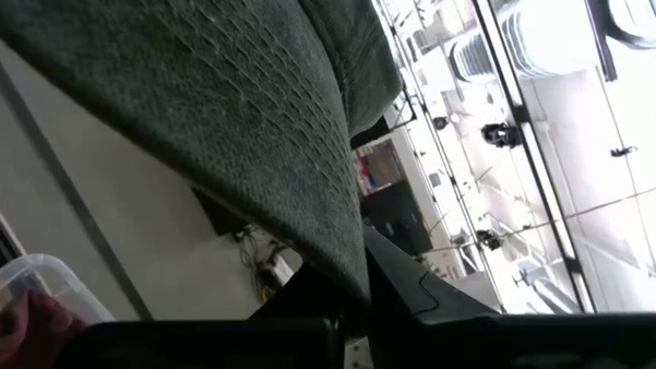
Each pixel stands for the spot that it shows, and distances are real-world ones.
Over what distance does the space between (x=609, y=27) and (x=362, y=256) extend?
2501 millimetres

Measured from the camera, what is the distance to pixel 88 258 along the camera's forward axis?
158.9 cm

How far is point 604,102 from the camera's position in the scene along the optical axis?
2.391 meters

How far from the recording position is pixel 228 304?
8.326ft

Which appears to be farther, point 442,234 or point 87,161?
point 442,234

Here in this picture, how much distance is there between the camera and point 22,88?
160.8 centimetres

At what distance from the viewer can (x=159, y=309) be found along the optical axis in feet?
6.160

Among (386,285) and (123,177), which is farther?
(123,177)

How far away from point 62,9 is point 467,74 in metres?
3.821

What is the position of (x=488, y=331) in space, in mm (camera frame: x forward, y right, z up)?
(39, 18, -16)

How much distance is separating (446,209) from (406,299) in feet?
13.896

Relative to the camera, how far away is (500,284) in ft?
13.010

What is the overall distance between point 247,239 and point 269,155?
3.242 metres

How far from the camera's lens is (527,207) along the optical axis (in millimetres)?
3515

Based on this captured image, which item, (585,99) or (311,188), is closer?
(311,188)

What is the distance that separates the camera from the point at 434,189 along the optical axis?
4099 millimetres

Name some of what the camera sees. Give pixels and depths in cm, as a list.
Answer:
- cap fabric (195, 100): 5.9 cm

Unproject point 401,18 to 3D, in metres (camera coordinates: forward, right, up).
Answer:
(4.045, 0.835, 1.902)
